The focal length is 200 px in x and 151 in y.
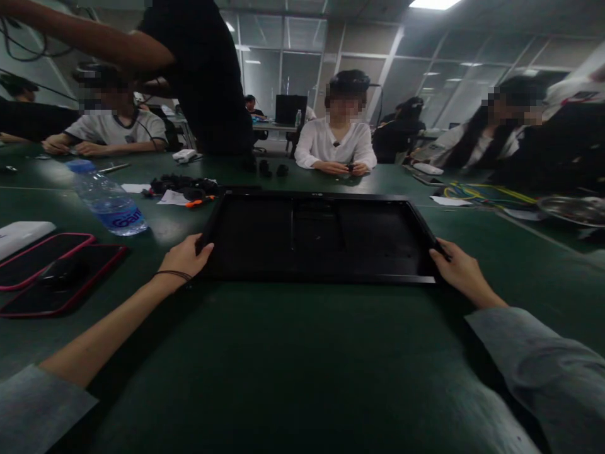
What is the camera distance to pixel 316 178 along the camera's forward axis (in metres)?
0.922

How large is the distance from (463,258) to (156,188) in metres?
0.834

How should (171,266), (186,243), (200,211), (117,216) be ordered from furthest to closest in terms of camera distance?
(200,211)
(117,216)
(186,243)
(171,266)

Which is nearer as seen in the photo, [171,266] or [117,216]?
[171,266]

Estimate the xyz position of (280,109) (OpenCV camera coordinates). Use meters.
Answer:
(-0.343, -2.299, 2.849)

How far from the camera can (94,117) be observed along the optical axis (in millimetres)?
1127

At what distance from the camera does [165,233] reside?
1.441 ft

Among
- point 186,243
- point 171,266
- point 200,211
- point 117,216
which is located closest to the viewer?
point 171,266

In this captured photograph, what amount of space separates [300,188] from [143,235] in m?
0.568

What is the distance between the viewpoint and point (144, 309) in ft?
0.742

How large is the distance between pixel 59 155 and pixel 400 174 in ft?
5.772

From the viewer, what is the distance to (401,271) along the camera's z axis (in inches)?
14.67

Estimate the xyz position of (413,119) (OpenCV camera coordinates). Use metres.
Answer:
(1.257, -1.631, 2.337)

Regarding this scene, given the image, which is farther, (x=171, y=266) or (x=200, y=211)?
(x=200, y=211)

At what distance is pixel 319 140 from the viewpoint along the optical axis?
3.774 ft

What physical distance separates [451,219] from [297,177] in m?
0.621

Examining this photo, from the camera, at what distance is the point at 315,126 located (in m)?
1.089

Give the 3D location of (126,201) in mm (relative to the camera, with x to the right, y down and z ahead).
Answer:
(-371, -70, 379)

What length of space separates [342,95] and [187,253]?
1208mm

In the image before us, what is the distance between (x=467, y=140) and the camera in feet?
4.370

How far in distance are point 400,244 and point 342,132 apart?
1043 millimetres

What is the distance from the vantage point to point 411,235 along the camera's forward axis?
1.522 feet
